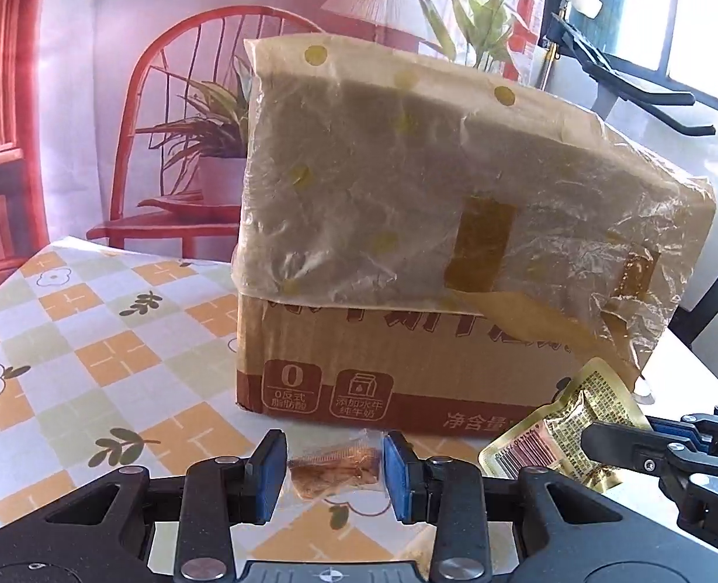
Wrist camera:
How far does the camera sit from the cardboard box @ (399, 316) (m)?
Approximately 0.243 m.

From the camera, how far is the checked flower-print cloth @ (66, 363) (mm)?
281 mm from the camera.

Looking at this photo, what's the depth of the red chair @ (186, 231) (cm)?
Maybe 66.8 cm.

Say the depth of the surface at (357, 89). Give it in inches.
The surface at (357, 89) sits about 7.2 in away.

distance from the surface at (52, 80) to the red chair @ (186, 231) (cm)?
Straight line: 33.1 cm.

